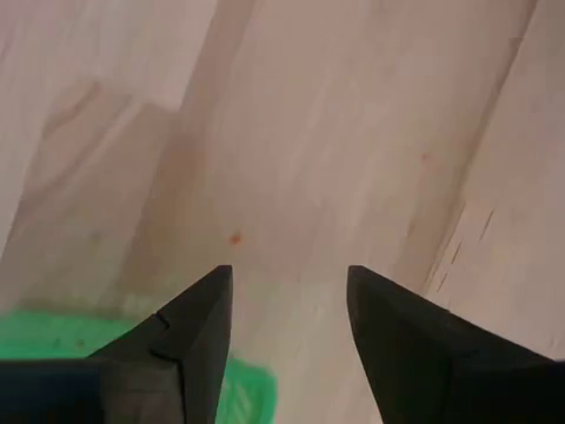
1. Estimate the camera's range to point (431, 161). Report lengths in m. Just the number.
0.187
2. depth of point (527, 383)
Report lengths in m. Just the number.
0.049
3. Give me the depth of point (406, 128). Report lengths in m. Just the number.
0.182
4. What's the depth to point (55, 126) in m? Just the number.
0.148
